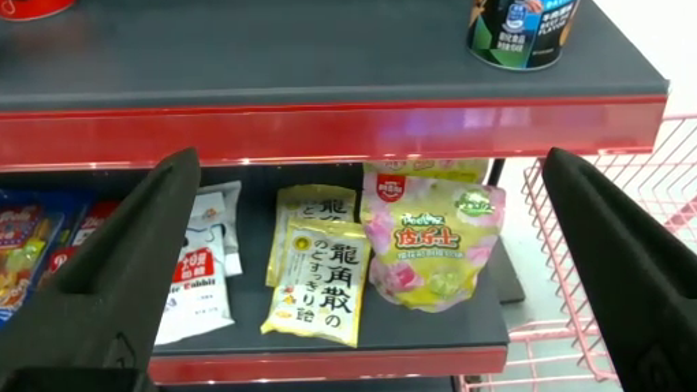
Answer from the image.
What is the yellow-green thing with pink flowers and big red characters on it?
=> It's a packaged bag of what looks like candy.
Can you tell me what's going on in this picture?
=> A robot's black gripper is facing dark store shelves with red edges, which hold bagged sweets below and cans above, with a pink wire basket off to the right.
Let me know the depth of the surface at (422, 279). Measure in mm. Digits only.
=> 612
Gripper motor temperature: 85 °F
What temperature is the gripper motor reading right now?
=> 85 °F
